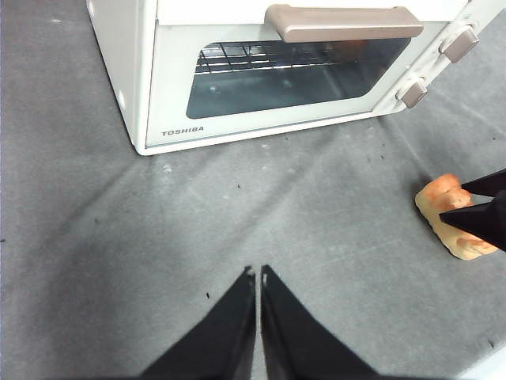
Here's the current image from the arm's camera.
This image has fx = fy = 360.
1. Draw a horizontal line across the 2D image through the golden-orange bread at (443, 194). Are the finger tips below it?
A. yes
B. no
A
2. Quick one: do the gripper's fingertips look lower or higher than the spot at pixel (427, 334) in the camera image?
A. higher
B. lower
A
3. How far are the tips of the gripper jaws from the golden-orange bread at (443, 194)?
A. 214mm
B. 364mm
B
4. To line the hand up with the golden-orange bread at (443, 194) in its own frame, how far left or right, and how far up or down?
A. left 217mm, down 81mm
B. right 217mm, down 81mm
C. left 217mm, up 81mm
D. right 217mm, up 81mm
B
